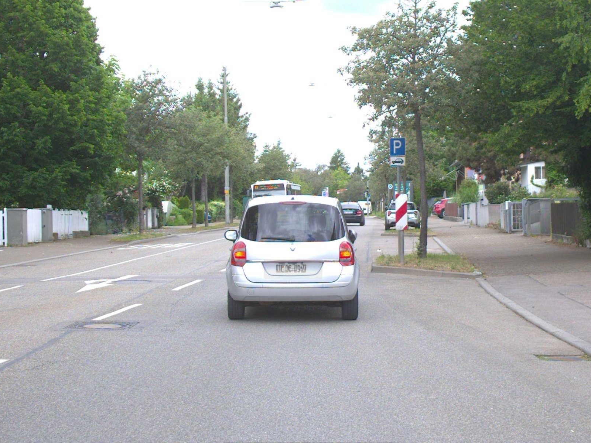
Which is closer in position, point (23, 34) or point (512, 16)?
point (512, 16)

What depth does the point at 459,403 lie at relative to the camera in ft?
31.6

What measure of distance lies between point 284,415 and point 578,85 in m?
17.9

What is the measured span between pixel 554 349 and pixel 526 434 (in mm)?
4932

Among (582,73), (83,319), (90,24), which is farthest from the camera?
(90,24)

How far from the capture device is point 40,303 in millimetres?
19748

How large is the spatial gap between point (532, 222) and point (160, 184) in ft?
92.4

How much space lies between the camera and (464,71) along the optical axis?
26.8 metres

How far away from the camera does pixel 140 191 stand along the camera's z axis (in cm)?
6440

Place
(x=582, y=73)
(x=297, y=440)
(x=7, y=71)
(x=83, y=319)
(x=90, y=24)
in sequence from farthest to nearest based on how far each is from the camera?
(x=90, y=24) → (x=7, y=71) → (x=582, y=73) → (x=83, y=319) → (x=297, y=440)

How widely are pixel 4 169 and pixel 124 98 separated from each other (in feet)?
22.4

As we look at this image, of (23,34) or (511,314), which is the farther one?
(23,34)

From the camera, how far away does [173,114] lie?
52836 millimetres

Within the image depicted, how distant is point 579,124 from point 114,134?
23.8 metres

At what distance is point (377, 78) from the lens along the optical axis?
1017 inches

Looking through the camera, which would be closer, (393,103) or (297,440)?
(297,440)

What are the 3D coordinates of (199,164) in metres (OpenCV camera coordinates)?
(-5.14, -3.00, 67.60)

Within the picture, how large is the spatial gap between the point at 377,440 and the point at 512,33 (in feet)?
67.4

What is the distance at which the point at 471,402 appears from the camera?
9749mm

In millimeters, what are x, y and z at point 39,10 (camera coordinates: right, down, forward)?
(-9608, -7882, 47524)

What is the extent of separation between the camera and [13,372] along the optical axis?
11751 mm

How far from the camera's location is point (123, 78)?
203 ft

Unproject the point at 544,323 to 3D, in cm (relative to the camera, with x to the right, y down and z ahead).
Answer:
(307, 126, 1562)
